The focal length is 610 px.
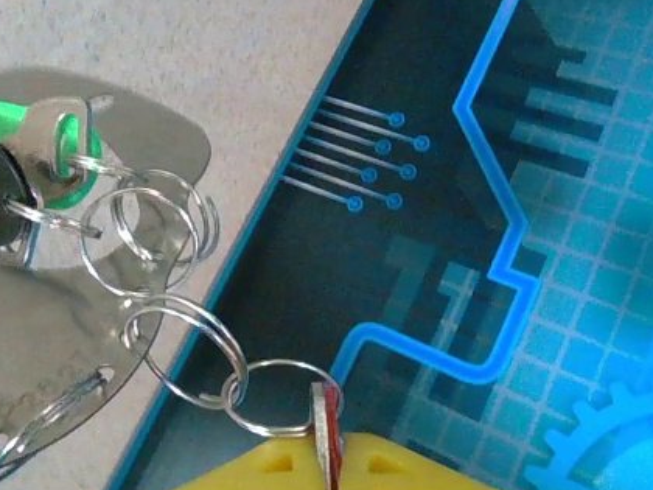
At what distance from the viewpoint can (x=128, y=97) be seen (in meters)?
0.44

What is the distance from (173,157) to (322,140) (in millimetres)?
249

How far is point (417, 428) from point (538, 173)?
283 mm

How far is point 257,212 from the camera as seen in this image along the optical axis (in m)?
0.67

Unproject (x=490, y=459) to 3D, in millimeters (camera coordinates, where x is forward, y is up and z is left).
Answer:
(545, -192, -147)

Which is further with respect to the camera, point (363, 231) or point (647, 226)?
point (363, 231)

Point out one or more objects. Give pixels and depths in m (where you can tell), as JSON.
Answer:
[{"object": "keyring", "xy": [187, 338]}, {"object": "shiny metal plate", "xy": [143, 140], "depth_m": 0.459}, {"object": "silver ring", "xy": [275, 386]}, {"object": "side wall", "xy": [572, 170], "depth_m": 0.613}, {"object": "key", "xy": [324, 420], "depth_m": 0.085}]

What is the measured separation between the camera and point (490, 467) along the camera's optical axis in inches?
21.38

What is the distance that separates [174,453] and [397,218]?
33.5 centimetres

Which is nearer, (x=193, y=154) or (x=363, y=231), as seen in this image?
(x=193, y=154)

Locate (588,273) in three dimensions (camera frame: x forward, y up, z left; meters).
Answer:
(0.575, -0.026, -0.248)

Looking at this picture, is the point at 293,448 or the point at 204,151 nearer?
the point at 293,448

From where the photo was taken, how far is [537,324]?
0.57 meters

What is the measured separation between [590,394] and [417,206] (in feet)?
0.81

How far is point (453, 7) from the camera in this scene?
2.358 ft

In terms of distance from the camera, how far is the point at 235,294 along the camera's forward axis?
0.67 m

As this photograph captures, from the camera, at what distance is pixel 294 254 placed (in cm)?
66.5

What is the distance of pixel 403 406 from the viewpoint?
581 mm
